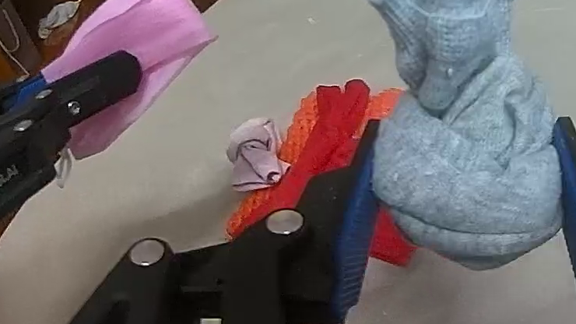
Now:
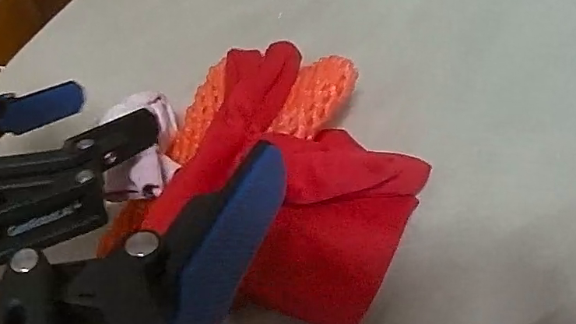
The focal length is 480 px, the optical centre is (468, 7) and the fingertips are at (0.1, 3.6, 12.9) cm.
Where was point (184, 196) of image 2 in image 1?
[299, 180]
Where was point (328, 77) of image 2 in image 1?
[390, 104]
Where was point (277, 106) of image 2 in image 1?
[356, 125]
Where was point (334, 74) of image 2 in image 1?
[394, 102]
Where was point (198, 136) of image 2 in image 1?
[299, 146]
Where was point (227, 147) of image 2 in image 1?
[326, 151]
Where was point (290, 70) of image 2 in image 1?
[363, 100]
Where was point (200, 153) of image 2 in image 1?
[303, 157]
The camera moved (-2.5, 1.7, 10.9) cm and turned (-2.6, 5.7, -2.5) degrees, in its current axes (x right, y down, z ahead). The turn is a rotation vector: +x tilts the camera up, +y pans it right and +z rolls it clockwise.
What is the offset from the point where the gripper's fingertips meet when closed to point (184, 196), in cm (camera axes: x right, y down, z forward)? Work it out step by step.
Match in image 1: (299, 180)
Lens distortion: too large to triangulate
Depth by eye ≈ 14.1 cm
Right of the camera ≈ -10.3 cm
Down from the camera ≈ 6.8 cm
From the fingertips = (right, down, depth) - fingertips = (-10.3, 6.8, 14.1) - (0.1, 3.6, 12.9) = (-10.4, 3.2, 1.2) cm
Between the fingers? no
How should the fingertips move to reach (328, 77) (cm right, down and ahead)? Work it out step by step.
Match in image 1: (390, 104)
Lens distortion: small
Without the rotation = (390, 104) rotated by (2.6, -5.7, 2.5) degrees = (337, 79)
Disparity in x = 337 - 328 = 9 px, too small to triangulate
Depth by eye ≈ 20.5 cm
Right of the camera ≈ -6.3 cm
Down from the camera ≈ 3.1 cm
From the fingertips = (right, down, depth) - fingertips = (-6.3, 3.1, 20.5) - (0.1, 3.6, 12.9) = (-6.4, -0.5, 7.6) cm
Between the fingers? no
